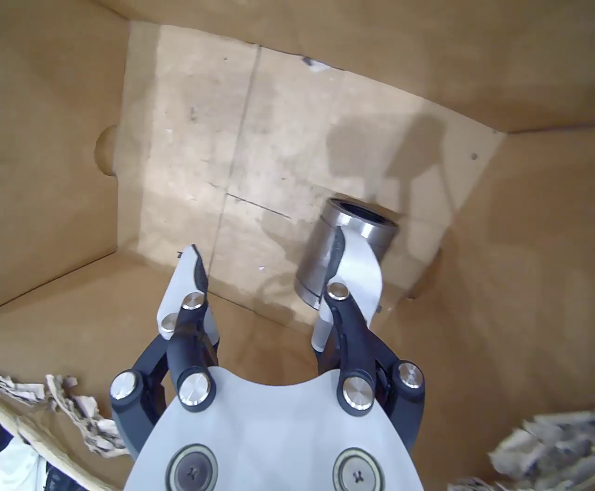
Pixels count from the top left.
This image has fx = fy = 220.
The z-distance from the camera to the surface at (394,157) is 156 mm.
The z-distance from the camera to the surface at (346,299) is 78 mm.
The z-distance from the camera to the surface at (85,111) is 163 mm.
